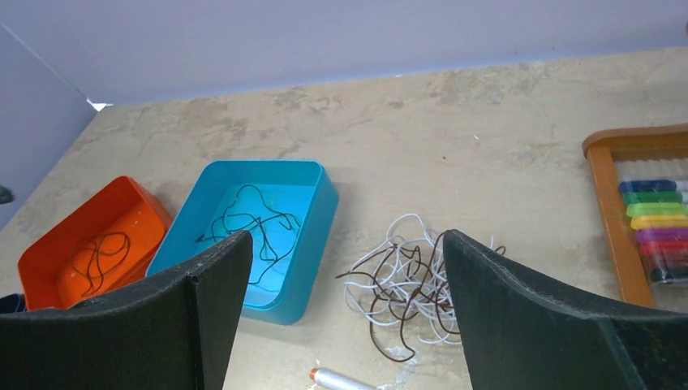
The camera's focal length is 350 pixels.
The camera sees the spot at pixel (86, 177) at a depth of 66.1cm.
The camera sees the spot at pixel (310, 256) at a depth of 39.3cm.
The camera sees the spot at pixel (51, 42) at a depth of 69.1cm.
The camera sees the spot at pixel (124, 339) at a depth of 6.6cm.
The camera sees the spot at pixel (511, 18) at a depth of 47.2cm.
